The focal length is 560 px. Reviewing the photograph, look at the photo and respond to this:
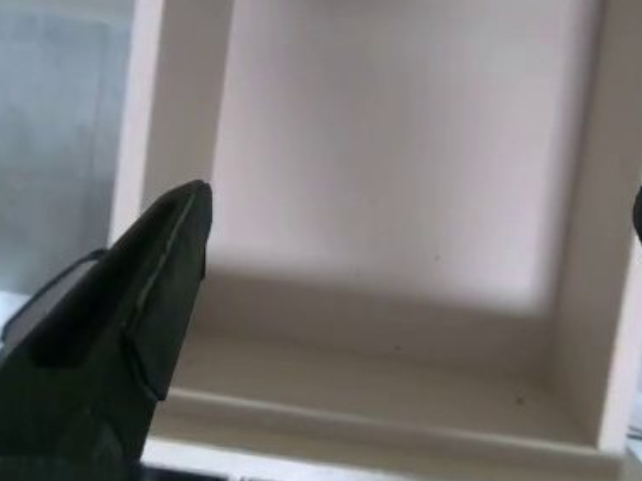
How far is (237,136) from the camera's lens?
1.659 feet

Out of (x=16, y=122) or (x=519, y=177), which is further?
(x=16, y=122)

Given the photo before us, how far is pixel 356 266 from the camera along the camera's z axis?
499mm

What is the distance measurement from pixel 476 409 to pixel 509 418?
24mm

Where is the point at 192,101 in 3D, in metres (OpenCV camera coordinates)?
(-0.099, -0.109, 0.451)

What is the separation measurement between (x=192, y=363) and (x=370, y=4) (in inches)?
12.84

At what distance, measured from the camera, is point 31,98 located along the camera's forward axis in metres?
0.90

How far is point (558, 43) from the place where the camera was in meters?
0.45

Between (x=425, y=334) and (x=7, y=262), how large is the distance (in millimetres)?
736

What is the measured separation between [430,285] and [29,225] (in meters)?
0.70

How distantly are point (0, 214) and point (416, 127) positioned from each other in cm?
73.0

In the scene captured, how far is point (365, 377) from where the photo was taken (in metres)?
0.45

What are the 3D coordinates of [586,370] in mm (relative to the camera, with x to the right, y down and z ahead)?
(195, 96, 395)

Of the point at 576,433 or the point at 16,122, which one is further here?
the point at 16,122

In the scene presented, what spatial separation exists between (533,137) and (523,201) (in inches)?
2.19

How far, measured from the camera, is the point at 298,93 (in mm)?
497

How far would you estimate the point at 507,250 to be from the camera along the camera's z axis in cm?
47.5

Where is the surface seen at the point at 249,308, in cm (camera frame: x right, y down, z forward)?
(-6.2, 6.1, 51.4)

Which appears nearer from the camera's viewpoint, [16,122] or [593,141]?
[593,141]

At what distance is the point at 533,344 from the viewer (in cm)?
47.5

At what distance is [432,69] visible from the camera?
0.47 m
